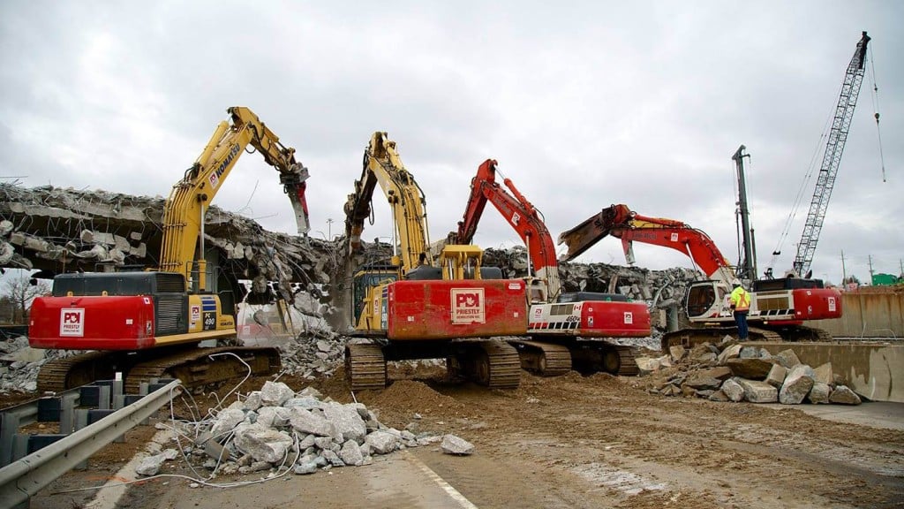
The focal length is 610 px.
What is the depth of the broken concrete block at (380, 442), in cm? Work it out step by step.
Endpoints: (364, 442), (400, 442)
Actual span ≈ 36.5 cm
Apparent span = 400 - 364 = 36 px
Distance = focal length × actual span / apparent span = 610 × 36.5 / 36 = 618.5 cm
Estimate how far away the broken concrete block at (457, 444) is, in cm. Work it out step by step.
Endpoints: (441, 440), (473, 452)
Actual span ≈ 35.0 cm
Apparent span = √((473 - 441)² + (452 - 440)²) = 34 px
Distance = focal length × actual span / apparent span = 610 × 35.0 / 34 = 627.9 cm
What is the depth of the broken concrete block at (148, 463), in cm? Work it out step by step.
Endpoints: (135, 469), (164, 462)
Actual span ≈ 26.2 cm
Apparent span = √((164 - 135)² + (469 - 462)²) = 30 px
Distance = focal length × actual span / apparent span = 610 × 26.2 / 30 = 532.7 cm
